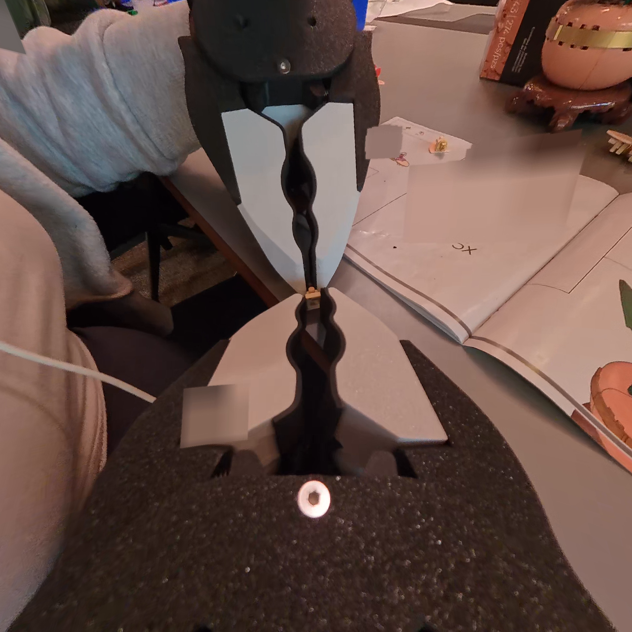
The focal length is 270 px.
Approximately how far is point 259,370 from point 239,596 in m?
0.05

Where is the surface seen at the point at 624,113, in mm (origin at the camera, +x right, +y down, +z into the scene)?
(262, -172, 225)

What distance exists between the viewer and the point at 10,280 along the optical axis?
116 mm

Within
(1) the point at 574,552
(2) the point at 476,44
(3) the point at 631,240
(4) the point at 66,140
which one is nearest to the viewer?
(1) the point at 574,552

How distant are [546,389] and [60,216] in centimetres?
30.6

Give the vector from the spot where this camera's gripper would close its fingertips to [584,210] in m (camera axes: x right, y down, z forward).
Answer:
(0.177, -0.059, 0.031)

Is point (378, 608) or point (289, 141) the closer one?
point (378, 608)

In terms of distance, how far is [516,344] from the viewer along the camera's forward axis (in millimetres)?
122

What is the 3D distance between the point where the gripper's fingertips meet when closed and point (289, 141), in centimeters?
8.8

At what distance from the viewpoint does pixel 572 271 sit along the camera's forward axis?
0.475 feet

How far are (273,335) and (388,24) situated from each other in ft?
2.42

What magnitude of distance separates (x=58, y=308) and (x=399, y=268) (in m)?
0.19

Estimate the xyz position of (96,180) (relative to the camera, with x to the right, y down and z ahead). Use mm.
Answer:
(-187, -116, 226)

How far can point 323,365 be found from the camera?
5.36 inches

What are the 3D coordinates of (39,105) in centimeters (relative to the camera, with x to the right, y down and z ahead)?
(-19.1, -14.6, 18.4)

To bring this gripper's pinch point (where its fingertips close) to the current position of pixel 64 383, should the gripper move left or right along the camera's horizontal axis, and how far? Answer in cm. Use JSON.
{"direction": "left", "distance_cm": 11.5}

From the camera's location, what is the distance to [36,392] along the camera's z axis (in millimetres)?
102

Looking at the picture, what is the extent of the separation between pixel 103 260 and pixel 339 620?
27.0 cm

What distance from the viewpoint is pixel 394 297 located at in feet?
0.49

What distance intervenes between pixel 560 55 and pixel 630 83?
0.09 meters

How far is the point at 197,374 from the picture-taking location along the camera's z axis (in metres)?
0.08

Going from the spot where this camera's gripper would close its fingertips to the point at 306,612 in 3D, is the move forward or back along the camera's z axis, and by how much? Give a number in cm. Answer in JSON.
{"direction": "back", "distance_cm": 10.6}

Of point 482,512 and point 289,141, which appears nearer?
point 482,512

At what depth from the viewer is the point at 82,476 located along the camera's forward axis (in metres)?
0.11

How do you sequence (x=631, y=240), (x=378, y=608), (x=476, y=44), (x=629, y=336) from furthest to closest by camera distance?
(x=476, y=44) → (x=631, y=240) → (x=629, y=336) → (x=378, y=608)

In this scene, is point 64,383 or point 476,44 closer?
point 64,383

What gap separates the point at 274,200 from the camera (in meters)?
0.13
